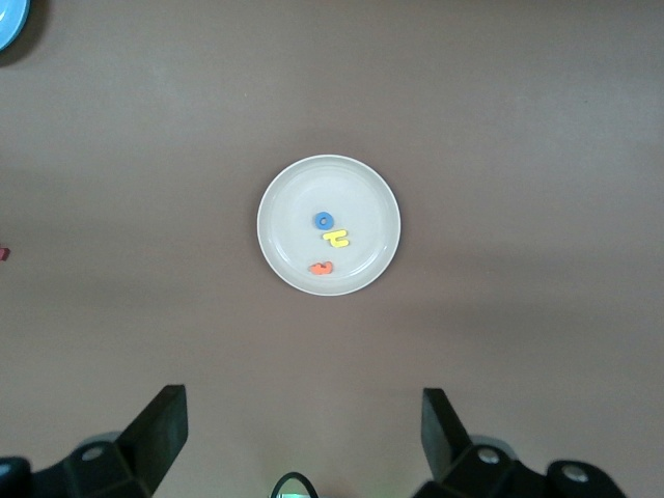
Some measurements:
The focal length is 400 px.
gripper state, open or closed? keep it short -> open
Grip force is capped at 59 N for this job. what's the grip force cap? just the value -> 59 N
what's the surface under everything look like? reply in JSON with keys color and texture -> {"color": "greyish beige", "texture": "plain, smooth"}
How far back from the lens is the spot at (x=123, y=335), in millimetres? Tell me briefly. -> Roughly 627 mm from the viewpoint.
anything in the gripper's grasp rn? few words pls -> nothing visible
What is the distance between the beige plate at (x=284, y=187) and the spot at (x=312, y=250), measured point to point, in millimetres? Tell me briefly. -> The distance is about 100 mm.
